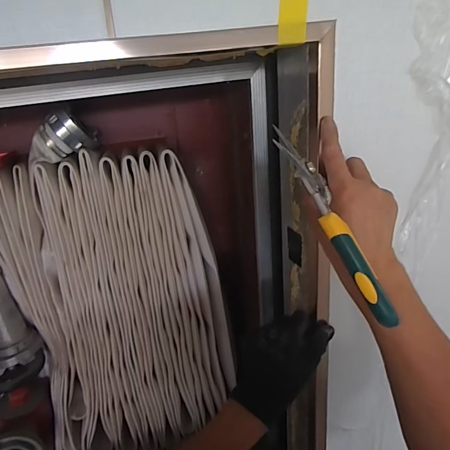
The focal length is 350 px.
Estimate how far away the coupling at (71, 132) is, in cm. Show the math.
Opposite edges: (48, 115), (93, 149)
Real size: about 10.2 cm
Size in pixels = sqrt((93 - 48)^2 + (149 - 115)^2) = 56 px
Distance = focal length * real size / size in pixels = 350 * 10.2 / 56 = 63.7 cm
